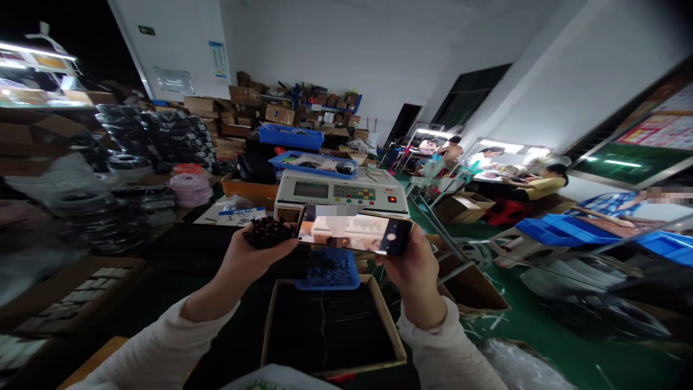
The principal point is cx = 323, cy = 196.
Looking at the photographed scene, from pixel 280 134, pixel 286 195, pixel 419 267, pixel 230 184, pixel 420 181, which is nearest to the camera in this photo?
pixel 419 267

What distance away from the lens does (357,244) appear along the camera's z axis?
24.8cm

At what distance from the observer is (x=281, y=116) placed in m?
2.581

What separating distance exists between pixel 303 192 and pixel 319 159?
25.4 cm

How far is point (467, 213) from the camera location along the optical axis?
2476 millimetres

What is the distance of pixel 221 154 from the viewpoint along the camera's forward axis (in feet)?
9.672

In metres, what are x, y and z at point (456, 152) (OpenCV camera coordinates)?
(2.528, -1.120, 3.235)

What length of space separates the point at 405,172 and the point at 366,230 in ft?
14.280

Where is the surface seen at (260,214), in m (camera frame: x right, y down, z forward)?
(-0.302, 0.108, 0.803)

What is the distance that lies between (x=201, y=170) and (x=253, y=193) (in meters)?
1.609

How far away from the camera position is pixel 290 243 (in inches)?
8.78

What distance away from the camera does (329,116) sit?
10.345 ft

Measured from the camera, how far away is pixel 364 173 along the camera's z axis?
0.712 m

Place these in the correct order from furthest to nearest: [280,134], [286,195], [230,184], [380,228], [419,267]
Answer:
[280,134] > [230,184] > [286,195] > [380,228] > [419,267]

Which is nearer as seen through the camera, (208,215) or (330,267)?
(330,267)

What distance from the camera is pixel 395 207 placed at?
590 mm

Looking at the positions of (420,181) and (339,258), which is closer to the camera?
(339,258)

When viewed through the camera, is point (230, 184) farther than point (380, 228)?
Yes

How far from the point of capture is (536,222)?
1.870 metres

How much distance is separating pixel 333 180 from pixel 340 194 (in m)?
0.074

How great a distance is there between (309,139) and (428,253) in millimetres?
934

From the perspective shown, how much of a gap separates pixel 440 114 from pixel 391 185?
4.932 meters

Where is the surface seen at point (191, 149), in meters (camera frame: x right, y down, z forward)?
(-1.581, -0.752, 2.022)
